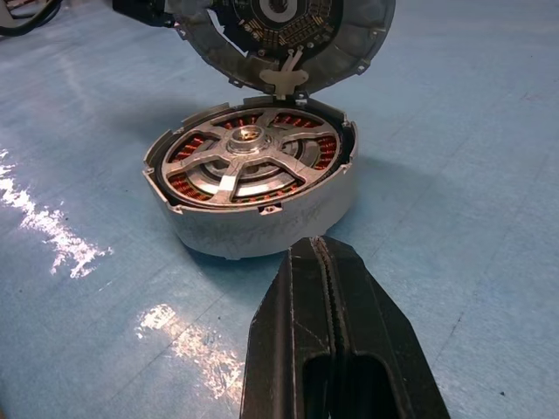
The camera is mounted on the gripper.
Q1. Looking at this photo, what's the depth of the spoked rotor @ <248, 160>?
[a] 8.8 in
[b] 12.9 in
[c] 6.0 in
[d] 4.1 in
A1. c

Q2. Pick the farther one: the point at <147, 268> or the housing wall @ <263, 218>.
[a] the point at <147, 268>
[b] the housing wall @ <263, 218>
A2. a

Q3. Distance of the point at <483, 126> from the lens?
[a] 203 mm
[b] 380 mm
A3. a

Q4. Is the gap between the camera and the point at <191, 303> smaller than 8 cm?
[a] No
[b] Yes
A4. a

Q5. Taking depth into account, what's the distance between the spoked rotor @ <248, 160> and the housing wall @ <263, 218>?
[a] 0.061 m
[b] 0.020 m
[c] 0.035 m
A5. c

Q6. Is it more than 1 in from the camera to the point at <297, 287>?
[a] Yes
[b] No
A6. a

